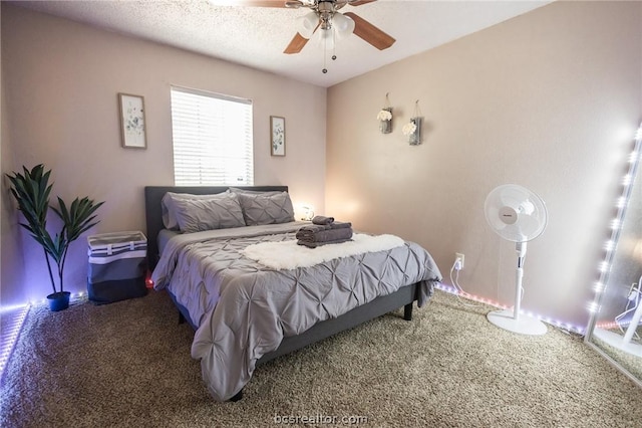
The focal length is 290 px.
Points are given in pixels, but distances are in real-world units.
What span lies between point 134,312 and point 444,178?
10.2ft

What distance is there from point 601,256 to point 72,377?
3537 millimetres

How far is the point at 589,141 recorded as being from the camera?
82.7 inches

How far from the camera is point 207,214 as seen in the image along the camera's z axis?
2789 mm

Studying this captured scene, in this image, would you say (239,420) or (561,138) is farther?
(561,138)

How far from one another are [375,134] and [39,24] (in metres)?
3.31

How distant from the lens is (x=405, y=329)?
2207mm

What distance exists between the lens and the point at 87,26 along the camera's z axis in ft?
8.40

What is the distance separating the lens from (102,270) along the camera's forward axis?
2.50 metres

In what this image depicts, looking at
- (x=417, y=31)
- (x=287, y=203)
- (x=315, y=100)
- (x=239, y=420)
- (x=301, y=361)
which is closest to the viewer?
(x=239, y=420)

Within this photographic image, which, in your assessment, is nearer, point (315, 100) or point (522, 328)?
point (522, 328)

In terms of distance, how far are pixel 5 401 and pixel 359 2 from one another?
2819 millimetres

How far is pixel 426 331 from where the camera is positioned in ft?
7.16

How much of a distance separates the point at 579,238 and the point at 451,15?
2044mm

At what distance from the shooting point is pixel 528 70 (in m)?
2.35

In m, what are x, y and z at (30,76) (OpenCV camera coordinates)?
(-2.40, -1.13, 2.38)

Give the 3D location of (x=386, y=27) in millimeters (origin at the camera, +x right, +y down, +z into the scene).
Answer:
(591, -1674, 2588)

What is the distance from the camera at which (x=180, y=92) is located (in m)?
3.11

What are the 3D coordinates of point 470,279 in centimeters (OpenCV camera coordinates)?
(147, 64, 282)

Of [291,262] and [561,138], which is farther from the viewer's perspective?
[561,138]

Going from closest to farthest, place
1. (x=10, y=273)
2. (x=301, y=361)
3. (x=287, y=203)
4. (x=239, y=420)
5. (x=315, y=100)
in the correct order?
(x=239, y=420) → (x=301, y=361) → (x=10, y=273) → (x=287, y=203) → (x=315, y=100)

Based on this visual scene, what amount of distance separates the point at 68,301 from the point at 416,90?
3913 mm

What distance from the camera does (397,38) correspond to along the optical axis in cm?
279
